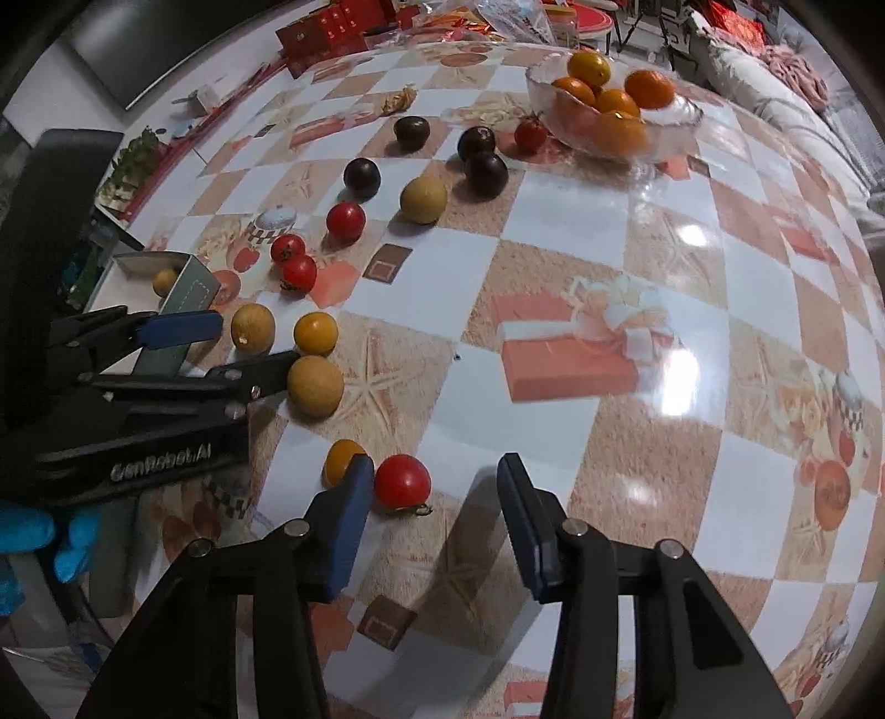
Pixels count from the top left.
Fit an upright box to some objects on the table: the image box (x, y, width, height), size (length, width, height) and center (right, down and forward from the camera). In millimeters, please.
1. red cherry tomato: [280, 254, 37, 40]; [19, 18, 16]; [-79, -47, 177] mm

